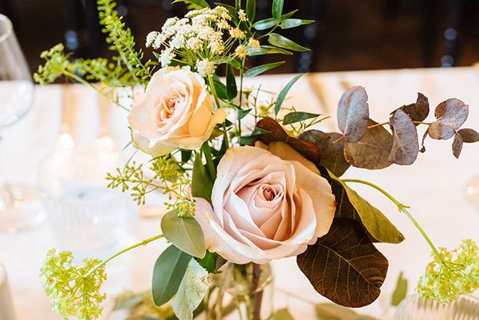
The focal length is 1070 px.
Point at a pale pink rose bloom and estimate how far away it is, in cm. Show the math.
Position in the image: (265, 205)
Edges: (202, 225), (328, 184)
Span in the image = √((328 − 202)² + (225 − 184)²) = 133 px
True span ≈ 8.2 cm
Distance from the camera = focal length × true span ÷ span in the image = 1070 × 8.2 ÷ 133 = 66.0 cm
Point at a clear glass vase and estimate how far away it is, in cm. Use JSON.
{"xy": [240, 308], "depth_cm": 81.0}
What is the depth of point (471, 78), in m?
1.155
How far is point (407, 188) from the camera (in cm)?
99.6
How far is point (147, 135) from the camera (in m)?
0.659
